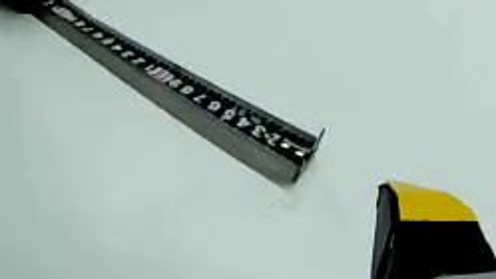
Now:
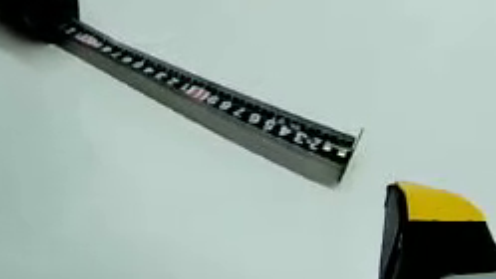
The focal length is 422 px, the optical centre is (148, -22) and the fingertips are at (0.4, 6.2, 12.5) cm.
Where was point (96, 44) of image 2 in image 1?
[71, 18]
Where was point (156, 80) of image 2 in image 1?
[123, 59]
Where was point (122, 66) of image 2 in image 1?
[93, 42]
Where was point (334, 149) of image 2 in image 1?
[292, 148]
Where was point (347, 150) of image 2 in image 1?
[306, 150]
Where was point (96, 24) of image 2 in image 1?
[75, 0]
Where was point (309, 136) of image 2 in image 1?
[268, 131]
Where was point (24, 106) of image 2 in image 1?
out of view
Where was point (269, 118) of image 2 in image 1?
[230, 108]
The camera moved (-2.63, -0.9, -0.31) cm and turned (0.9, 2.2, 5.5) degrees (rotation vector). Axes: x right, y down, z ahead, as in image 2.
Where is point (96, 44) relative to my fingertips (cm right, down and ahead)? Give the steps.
Same point in image 1: (71, 18)
Lens distortion: small
Corrected for the turn = (71, 18) rotated by (-0.9, -2.2, -5.5) degrees = (59, 33)
Parallax in x = 59 - 96 = -37 px
Pixels from centre = 59 - 148 = -89 px
Depth = (focal length * move right - pixels from centre * move ahead) / parallax = (422 * (-2.63) - (-89) * (-0.31)) / (-37) = (-1109.86 - 27.59) / (-37) = -1137.45 / (-37) = 30.7 cm
Right of the camera = (x - centre x) * depth / focal length = (96 - 148) * 30.7 / 422 = -3.8 cm
Down from the camera = (y - centre y) * depth / focal length = (44 - (-22)) * 30.7 / 422 = 4.8 cm
From the fingertips = (right, down, depth) - fingertips = (-3.8, 4.8, 30.7) - (0.4, 6.2, 12.5) = (-4.2, -1.4, 18.2) cm
Between the fingers? no
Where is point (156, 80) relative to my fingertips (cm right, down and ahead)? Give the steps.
Same point in image 1: (123, 59)
Lens distortion: small
Corrected for the turn = (123, 59) rotated by (-0.9, -2.2, -5.5) degrees = (115, 69)
Parallax in x = 115 - 156 = -41 px
Pixels from centre = 115 - 148 = -33 px
Depth = (focal length * move right - pixels from centre * move ahead) / parallax = (422 * (-2.63) - (-33) * (-0.31)) / (-41) = (-1109.86 - 10.23) / (-41) = -1120.09 / (-41) = 27.3 cm
Right of the camera: about 0.5 cm
Down from the camera: about 6.8 cm
From the fingertips = (right, down, depth) - fingertips = (0.5, 6.8, 27.3) - (0.4, 6.2, 12.5) = (0.1, 0.6, 14.8) cm
Between the fingers? no
